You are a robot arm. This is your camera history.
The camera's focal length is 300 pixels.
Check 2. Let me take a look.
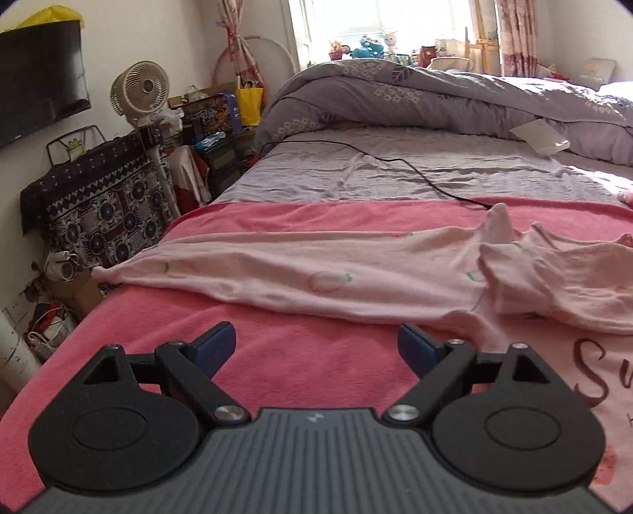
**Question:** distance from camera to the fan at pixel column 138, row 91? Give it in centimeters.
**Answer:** That's 92.0 cm.

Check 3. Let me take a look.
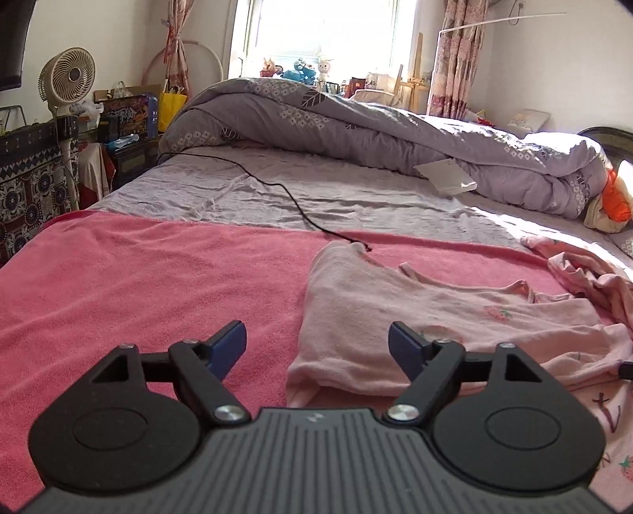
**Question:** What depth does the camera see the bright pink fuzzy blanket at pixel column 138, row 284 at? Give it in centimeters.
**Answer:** It's roughly 23.1 cm from the lens.

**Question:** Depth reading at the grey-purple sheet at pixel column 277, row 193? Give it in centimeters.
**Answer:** Its depth is about 51.2 cm.

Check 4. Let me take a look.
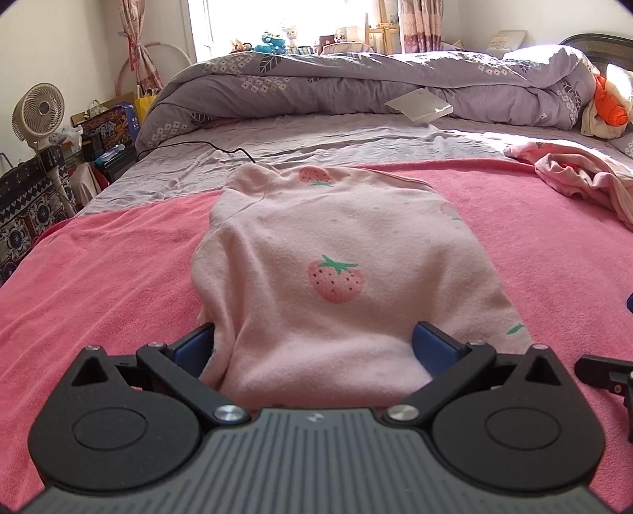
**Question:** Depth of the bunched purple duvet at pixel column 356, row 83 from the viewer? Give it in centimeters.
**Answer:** Close to 74.6 cm.

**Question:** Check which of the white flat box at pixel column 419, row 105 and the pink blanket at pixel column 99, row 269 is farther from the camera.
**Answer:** The white flat box, by depth.

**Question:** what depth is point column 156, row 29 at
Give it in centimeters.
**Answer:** Somewhere near 152.5 cm.

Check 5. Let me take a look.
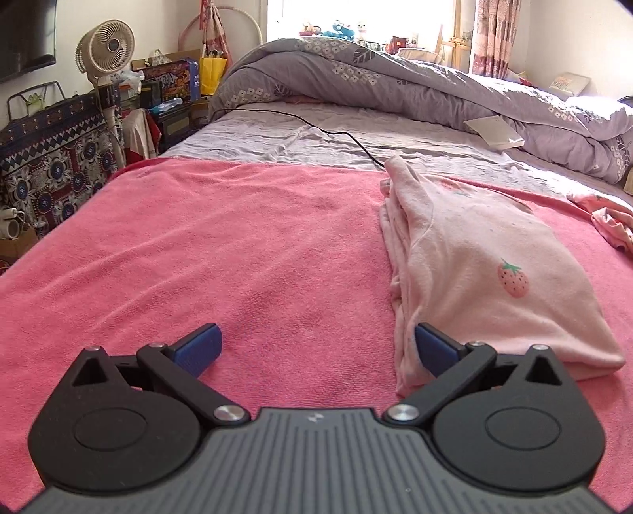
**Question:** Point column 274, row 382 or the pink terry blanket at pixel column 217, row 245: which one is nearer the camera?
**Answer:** Point column 274, row 382 sits closer.

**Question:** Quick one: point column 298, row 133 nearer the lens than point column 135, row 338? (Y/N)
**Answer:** N

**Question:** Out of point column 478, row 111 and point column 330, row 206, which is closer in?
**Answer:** Point column 330, row 206 is closer to the camera.

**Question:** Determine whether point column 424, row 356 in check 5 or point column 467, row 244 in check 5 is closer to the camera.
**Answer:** Point column 424, row 356 in check 5, by the look of it.

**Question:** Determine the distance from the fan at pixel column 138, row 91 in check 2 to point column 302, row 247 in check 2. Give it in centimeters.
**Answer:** The distance is about 117.7 cm.

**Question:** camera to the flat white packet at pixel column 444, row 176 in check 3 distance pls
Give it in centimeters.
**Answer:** Roughly 74.5 cm.

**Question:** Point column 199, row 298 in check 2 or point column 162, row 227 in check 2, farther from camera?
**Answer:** Point column 162, row 227 in check 2, by depth.

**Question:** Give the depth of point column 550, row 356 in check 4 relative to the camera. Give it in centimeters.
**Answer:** That's 7.1 cm.

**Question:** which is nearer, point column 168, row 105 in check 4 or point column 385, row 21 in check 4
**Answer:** Point column 168, row 105 in check 4.

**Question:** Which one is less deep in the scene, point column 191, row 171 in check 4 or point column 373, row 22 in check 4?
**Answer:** Closer: point column 191, row 171 in check 4

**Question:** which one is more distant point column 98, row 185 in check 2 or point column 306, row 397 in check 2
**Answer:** Point column 98, row 185 in check 2 is the farther one.

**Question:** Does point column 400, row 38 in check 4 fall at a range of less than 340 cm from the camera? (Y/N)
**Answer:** Y

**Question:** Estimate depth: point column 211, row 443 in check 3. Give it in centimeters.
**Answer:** Looks like 4.9 cm.

